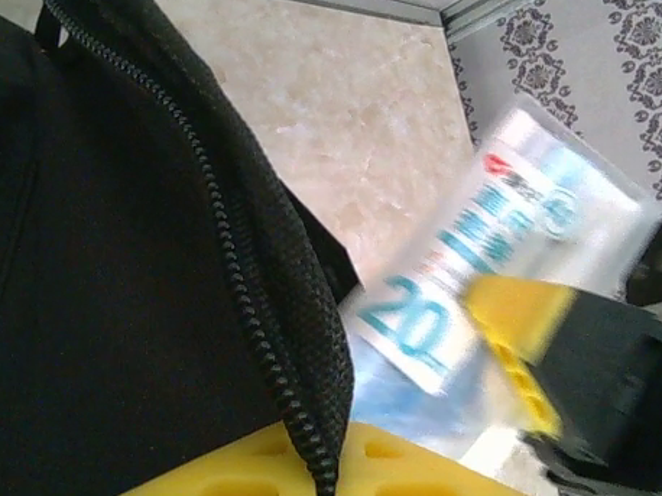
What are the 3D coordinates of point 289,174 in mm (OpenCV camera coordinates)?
(-37, -66, 508)

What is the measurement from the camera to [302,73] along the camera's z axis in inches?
21.39

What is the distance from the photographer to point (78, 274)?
1.021 ft

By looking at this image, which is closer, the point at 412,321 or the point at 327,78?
the point at 412,321

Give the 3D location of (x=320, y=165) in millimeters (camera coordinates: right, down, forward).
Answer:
(-10, -78, 536)

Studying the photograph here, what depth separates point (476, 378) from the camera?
0.770 feet

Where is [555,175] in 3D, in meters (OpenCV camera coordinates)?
(0.101, -0.032, 0.255)

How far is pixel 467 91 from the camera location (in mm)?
806

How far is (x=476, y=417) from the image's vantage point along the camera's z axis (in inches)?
9.32

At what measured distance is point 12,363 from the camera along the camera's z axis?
0.294 m

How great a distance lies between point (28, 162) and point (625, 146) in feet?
2.091

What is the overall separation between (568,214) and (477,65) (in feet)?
1.948

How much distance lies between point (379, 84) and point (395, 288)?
0.435 metres

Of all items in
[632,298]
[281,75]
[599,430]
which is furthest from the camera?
[281,75]

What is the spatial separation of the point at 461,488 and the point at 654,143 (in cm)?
70.0

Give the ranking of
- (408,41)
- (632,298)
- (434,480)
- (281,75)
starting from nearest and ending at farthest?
(434,480), (632,298), (281,75), (408,41)

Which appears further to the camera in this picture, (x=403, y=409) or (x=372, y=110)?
(x=372, y=110)

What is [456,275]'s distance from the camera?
23.7 centimetres

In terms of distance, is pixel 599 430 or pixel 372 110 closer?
pixel 599 430

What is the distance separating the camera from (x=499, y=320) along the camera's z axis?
0.726ft

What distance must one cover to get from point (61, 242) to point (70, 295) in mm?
31

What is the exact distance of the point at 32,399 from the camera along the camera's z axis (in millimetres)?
293

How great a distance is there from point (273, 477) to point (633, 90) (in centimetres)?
72.0
